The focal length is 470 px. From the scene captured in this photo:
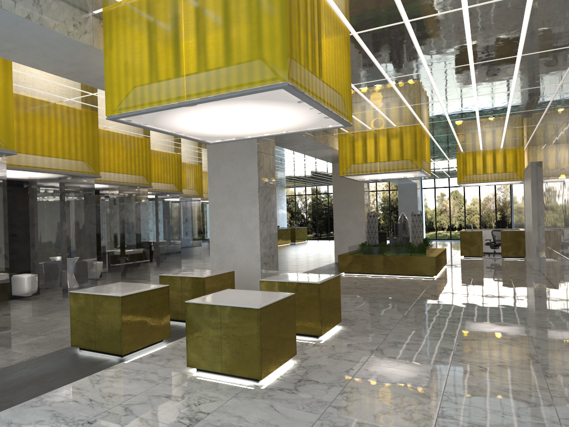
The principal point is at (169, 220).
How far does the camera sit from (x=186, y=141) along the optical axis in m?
20.6

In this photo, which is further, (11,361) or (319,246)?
(319,246)

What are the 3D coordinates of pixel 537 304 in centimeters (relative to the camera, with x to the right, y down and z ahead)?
(969, 222, 1248)

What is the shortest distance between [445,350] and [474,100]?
965 cm

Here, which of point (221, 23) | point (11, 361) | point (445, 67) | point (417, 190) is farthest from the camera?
point (417, 190)

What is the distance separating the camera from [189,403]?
20.8 feet

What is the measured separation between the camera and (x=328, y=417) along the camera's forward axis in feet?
19.0

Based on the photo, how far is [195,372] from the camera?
25.0ft

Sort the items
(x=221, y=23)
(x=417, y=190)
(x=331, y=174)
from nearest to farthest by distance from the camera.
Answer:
(x=221, y=23), (x=331, y=174), (x=417, y=190)

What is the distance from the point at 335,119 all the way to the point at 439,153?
22.6 metres

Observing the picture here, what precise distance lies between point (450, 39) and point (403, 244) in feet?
42.0

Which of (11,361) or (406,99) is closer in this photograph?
(11,361)

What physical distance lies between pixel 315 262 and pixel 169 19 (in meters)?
21.1

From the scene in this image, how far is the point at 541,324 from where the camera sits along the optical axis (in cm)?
1026

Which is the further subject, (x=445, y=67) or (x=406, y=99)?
(x=406, y=99)

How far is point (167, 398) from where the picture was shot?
655cm

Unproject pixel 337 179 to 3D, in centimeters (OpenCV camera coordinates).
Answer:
(907, -223, 2555)

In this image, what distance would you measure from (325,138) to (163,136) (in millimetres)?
6567

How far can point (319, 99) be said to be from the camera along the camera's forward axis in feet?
23.3

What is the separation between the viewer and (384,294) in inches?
578

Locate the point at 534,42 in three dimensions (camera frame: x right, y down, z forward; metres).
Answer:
(7.46, -3.63, 9.67)

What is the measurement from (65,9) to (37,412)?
19.4 feet

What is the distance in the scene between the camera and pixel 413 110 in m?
15.9
